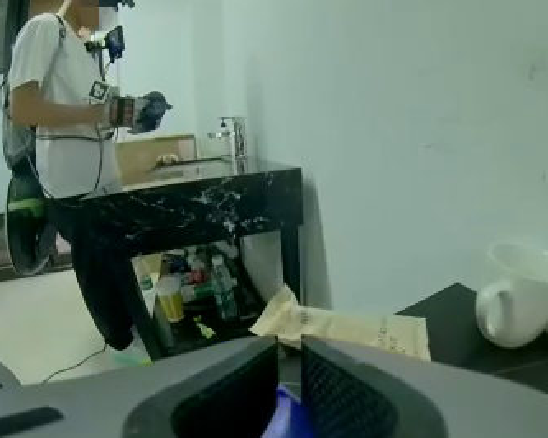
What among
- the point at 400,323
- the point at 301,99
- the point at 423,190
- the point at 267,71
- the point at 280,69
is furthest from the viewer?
the point at 267,71

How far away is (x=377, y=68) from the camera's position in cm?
33.4

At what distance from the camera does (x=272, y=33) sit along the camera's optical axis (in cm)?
67.0

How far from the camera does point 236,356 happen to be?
0.090 m

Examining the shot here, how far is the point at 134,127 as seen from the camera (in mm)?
807

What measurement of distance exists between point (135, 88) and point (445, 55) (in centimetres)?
169.5

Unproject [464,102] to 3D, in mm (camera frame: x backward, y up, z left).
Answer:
(-221, 132, -214)

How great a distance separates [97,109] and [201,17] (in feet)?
3.301

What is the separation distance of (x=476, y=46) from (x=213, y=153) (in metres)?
1.152

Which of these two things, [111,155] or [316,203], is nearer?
[316,203]

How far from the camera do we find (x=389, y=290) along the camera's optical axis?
395 mm

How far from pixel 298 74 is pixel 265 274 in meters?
0.784

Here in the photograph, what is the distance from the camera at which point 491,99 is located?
19.1 cm

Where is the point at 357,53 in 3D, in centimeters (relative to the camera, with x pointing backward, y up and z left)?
(-36.6, 28.5, -14.1)

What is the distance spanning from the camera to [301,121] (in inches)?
23.43

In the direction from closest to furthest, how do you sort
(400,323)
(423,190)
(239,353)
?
(239,353) → (400,323) → (423,190)

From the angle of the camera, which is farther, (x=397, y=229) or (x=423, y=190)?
(x=397, y=229)

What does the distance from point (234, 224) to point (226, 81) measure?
113.2 cm

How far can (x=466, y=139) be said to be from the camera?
0.230 m

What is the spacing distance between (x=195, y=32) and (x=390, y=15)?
1.406m

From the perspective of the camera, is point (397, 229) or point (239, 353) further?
point (397, 229)

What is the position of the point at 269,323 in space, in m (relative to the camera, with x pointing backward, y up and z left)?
(-0.214, -0.094, 0.005)

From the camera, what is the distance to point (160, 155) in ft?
4.042
